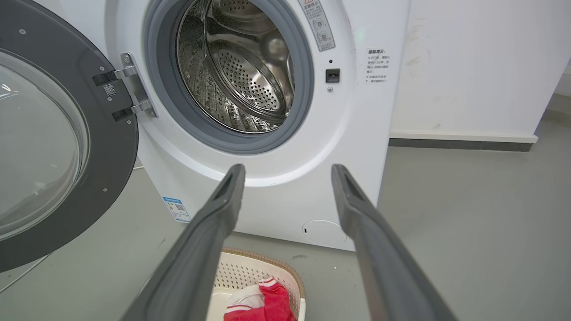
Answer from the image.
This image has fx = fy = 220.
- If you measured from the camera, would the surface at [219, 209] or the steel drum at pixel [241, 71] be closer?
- The surface at [219, 209].
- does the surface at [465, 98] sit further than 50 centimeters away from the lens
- Yes.
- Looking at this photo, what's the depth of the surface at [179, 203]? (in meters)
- 0.67 meters.
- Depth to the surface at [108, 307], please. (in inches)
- 22 inches.
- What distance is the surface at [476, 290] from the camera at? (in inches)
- 19 inches.
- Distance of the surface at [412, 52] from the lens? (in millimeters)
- 788 millimeters.
